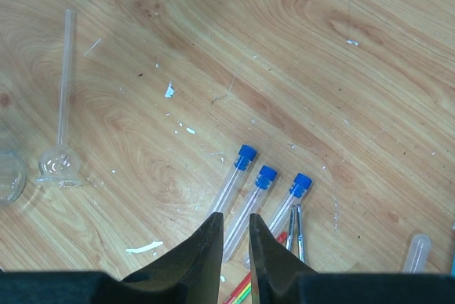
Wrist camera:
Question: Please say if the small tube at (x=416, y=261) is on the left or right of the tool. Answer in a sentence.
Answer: For the small tube at (x=416, y=261), it's right.

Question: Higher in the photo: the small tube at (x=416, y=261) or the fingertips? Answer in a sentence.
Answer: The fingertips are higher in the photo.

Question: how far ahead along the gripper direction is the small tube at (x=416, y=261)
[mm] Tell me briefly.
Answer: Approx. 15 millimeters.

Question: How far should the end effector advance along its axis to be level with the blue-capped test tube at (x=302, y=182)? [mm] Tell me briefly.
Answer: Still 68 millimeters.

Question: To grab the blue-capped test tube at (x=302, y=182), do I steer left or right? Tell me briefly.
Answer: Right!

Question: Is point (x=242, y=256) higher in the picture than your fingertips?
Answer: No.

